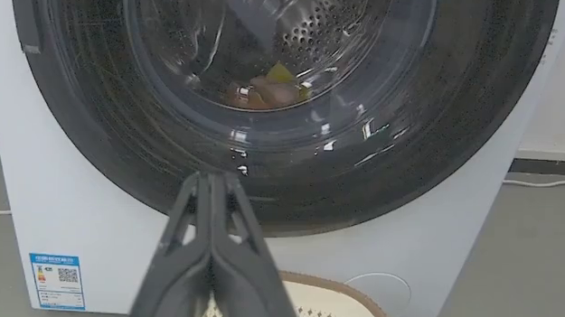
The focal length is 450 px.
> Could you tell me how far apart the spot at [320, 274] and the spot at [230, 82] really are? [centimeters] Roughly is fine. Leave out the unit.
30
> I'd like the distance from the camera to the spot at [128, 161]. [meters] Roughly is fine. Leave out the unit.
0.47
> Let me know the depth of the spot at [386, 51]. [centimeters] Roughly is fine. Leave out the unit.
51
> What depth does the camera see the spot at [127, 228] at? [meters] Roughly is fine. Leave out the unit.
0.56
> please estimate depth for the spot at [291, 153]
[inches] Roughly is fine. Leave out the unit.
21
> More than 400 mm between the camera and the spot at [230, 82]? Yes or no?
yes
